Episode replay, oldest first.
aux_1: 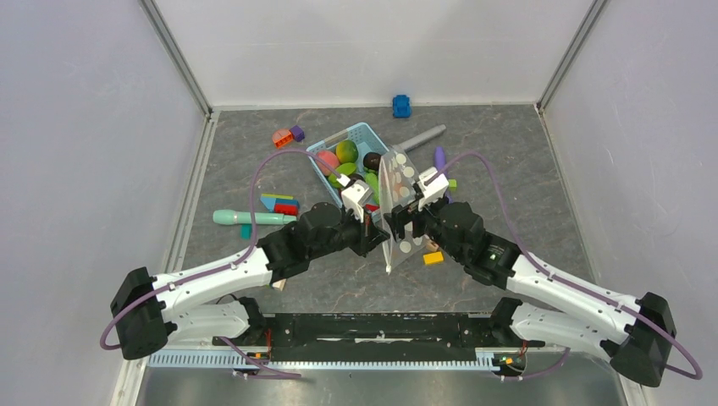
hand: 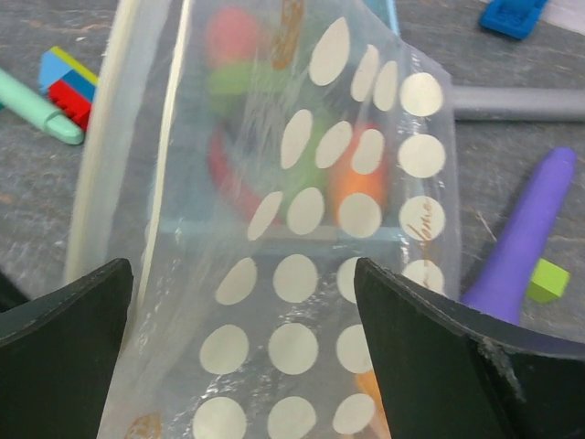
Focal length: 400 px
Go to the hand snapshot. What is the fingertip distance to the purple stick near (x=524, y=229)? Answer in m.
0.301 m
